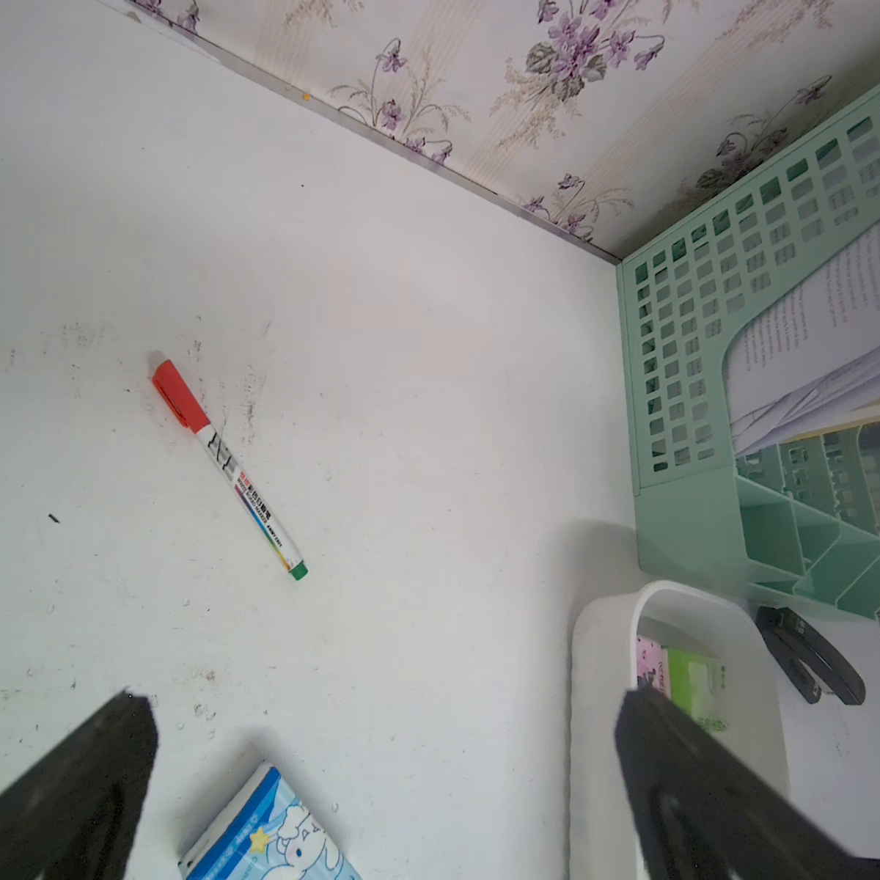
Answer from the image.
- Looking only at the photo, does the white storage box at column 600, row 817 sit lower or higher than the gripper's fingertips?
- Lower
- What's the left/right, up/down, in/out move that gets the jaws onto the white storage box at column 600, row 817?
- Right: 0.136 m, down: 0.262 m and forward: 0.117 m
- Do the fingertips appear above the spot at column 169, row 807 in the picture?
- Yes
